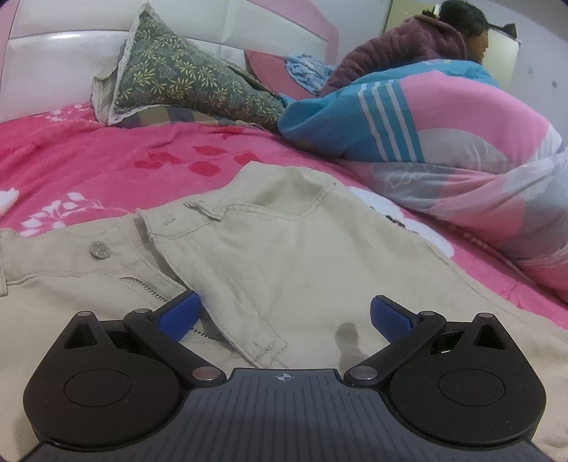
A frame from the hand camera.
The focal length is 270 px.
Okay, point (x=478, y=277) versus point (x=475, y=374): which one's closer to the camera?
Point (x=475, y=374) is closer to the camera.

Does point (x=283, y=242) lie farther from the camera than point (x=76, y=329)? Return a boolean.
True

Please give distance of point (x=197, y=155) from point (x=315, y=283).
Somewhere around 11.1 inches.

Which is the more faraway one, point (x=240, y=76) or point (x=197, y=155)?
That's point (x=240, y=76).

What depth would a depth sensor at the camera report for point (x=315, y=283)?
It's roughly 6.9 inches from the lens.

